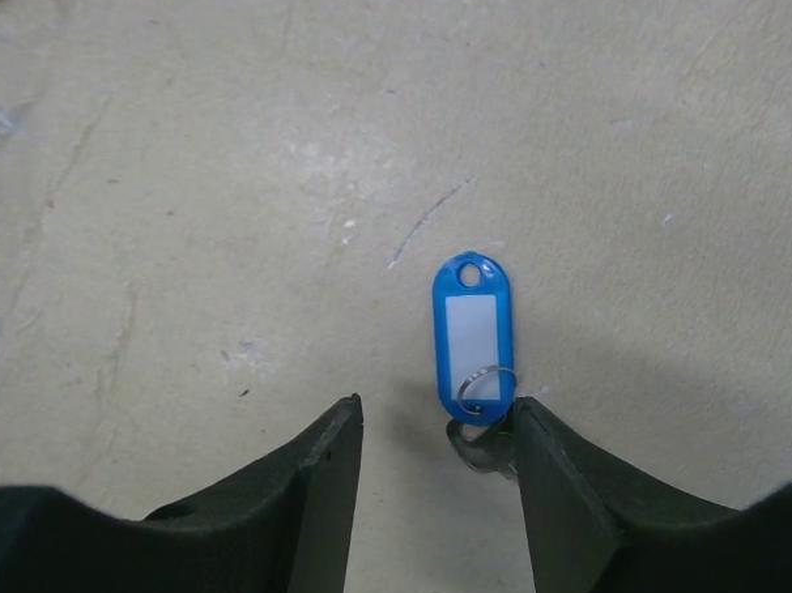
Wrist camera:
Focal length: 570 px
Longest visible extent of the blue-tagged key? 4.9 centimetres.
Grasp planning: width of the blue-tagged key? 2.2 centimetres.
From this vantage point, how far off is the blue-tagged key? 16.0 centimetres.
